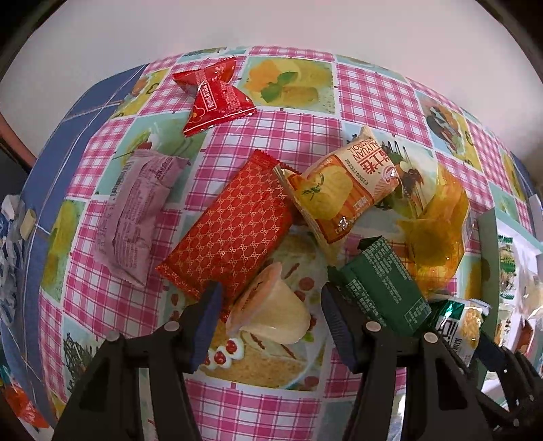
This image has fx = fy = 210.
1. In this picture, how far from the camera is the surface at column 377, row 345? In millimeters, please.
Around 63 mm.
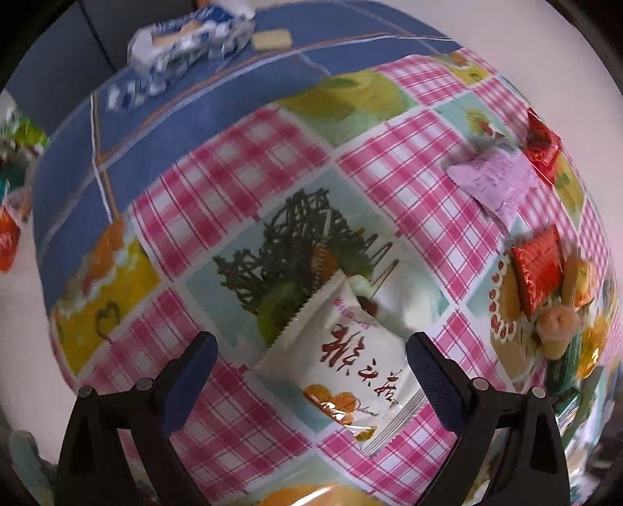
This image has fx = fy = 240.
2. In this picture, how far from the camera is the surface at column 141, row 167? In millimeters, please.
Around 134 mm.
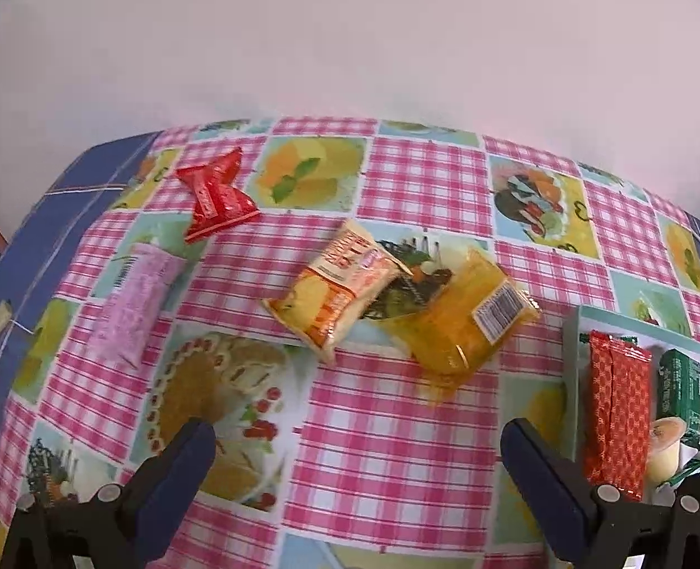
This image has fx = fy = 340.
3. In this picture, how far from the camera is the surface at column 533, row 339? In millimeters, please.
Around 227 mm.
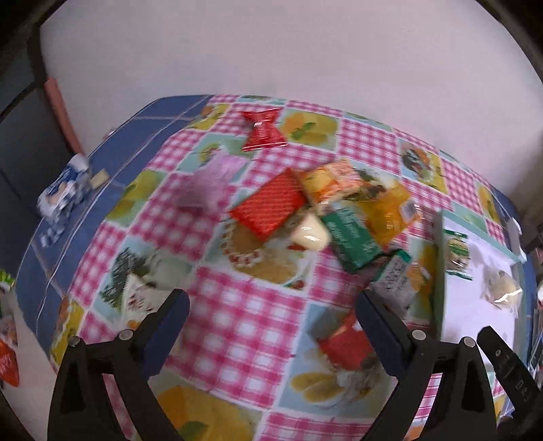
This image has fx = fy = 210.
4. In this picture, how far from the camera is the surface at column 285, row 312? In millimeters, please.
Around 201 mm.
